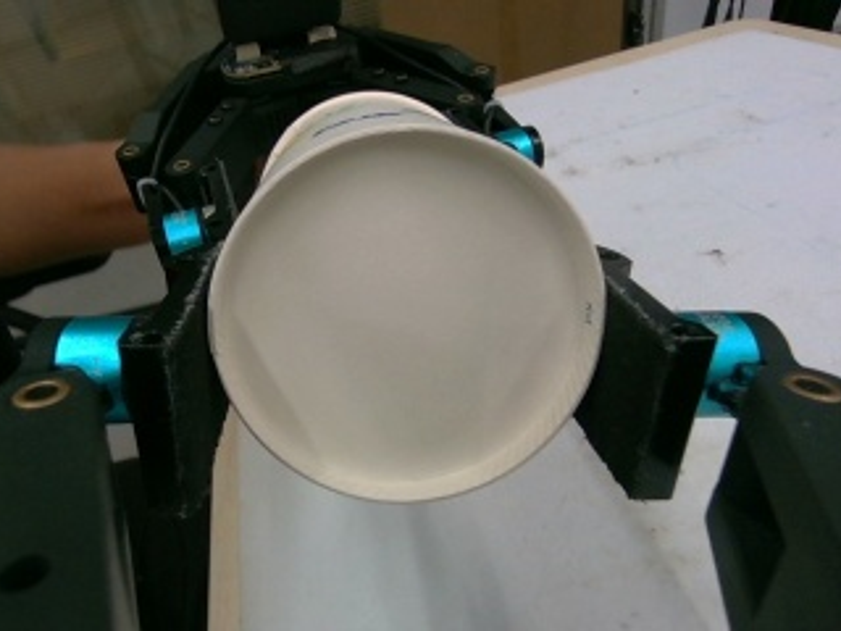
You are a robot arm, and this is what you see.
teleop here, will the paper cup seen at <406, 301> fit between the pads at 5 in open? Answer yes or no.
Yes.
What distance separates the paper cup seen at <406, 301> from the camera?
81 mm.
